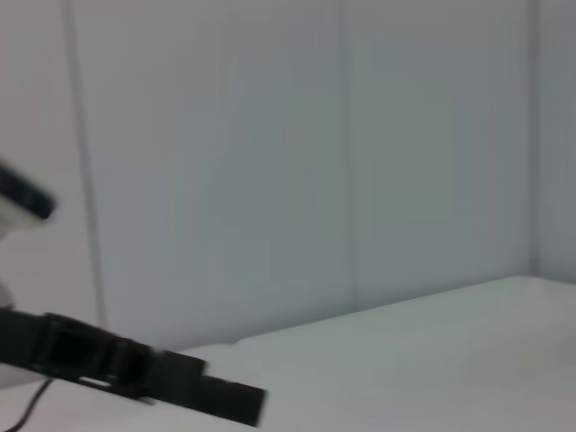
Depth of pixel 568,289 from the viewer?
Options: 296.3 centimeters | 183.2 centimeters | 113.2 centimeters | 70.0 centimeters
113.2 centimeters
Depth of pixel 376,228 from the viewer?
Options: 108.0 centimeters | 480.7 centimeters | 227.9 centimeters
108.0 centimeters
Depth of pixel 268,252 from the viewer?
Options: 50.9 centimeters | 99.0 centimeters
99.0 centimeters
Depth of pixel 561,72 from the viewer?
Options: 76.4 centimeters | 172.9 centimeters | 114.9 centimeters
114.9 centimeters
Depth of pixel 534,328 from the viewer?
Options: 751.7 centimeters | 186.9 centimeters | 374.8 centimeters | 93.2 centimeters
93.2 centimeters
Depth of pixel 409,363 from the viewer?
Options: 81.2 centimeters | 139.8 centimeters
81.2 centimeters
